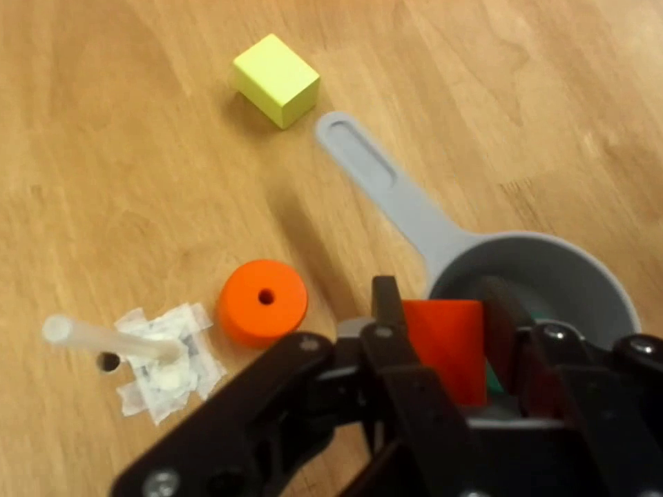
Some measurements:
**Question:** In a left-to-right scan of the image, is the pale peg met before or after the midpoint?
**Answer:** before

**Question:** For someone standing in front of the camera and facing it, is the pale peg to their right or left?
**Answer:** right

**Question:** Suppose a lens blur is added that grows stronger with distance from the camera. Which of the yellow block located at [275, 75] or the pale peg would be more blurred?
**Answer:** the yellow block

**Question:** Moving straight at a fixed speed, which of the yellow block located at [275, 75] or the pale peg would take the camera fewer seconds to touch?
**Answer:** the pale peg

